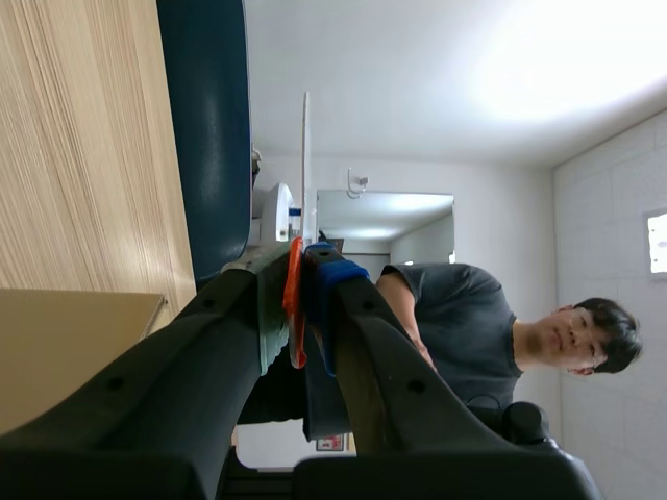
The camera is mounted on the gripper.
Is the spot at pixel [31, 471] nearer to the camera than the spot at pixel [383, 207], or the other way round? Reply in plain English. -> Closer: the spot at pixel [31, 471]
For this image, determine the depth of the spot at pixel [583, 447]. Answer in m. Reply in plain English. -> 2.47 m or so.
Could you tell me how far apart the spot at pixel [376, 114] and the spot at pixel [290, 180] really are? Answer in m. Reply in plain English. -> Close to 0.87 m.
Straight-line distance, the spot at pixel [383, 207] to the spot at pixel [563, 247]? Answer in m. Reply in plain English. -> Just about 1.24 m.
